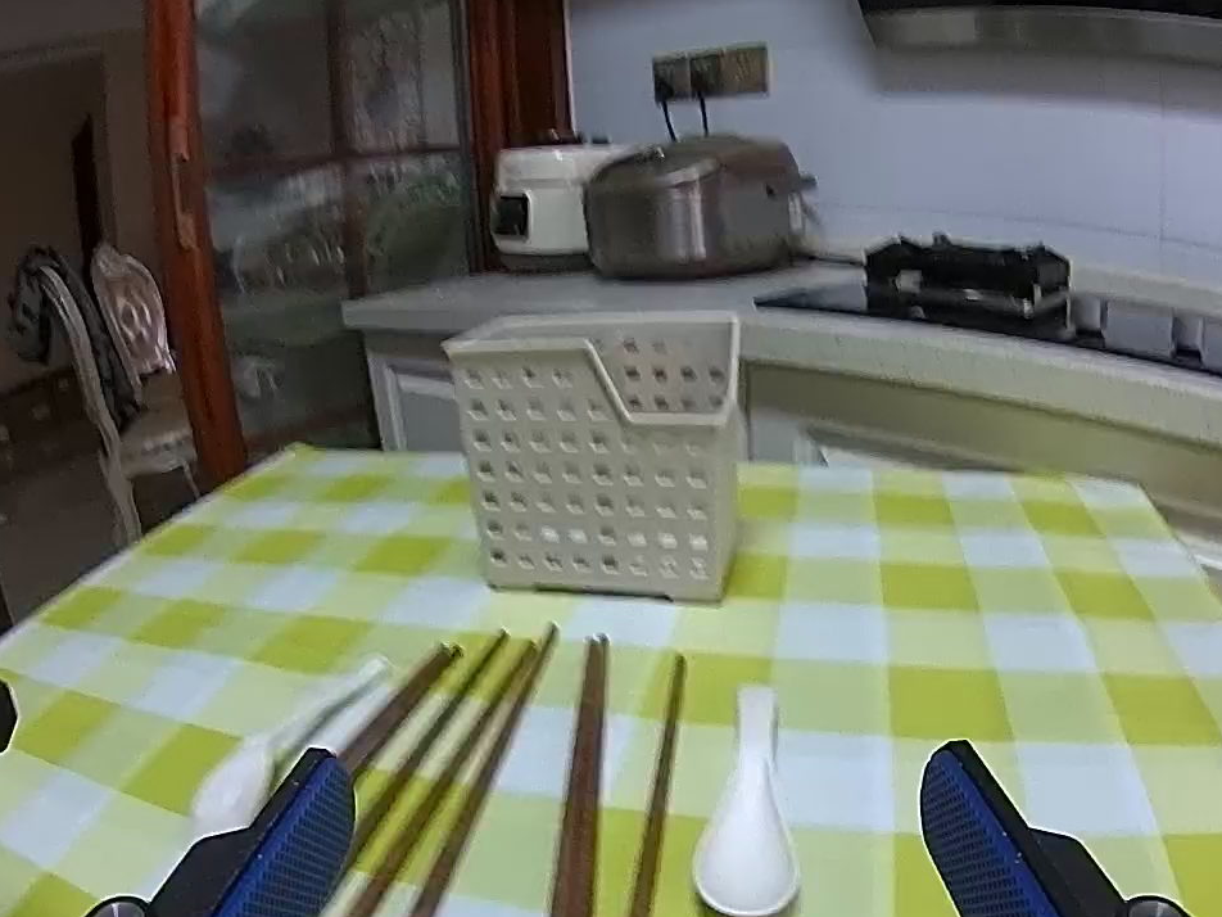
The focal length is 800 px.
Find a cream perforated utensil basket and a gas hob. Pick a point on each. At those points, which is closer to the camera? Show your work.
Cream perforated utensil basket: at (603, 460), depth ≈ 41.6 cm
Gas hob: at (969, 274), depth ≈ 80.0 cm
Comparison: 41.6 < 80.0
Closer to the camera: cream perforated utensil basket
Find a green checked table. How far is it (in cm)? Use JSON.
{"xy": [1021, 627], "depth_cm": 40.0}
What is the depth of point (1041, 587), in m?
0.434
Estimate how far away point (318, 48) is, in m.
1.182
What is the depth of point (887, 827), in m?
0.281
